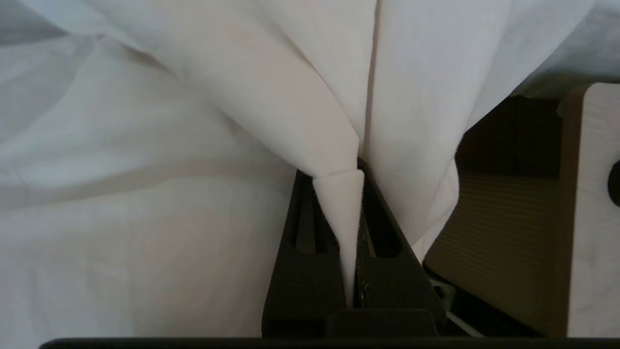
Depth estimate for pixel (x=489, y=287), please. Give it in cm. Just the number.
60

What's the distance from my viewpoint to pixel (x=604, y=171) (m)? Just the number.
0.30

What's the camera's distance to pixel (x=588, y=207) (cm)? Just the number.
30

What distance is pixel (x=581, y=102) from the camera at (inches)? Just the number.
12

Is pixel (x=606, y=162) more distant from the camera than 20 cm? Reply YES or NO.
YES.

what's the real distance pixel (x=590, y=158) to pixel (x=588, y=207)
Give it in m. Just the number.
0.05

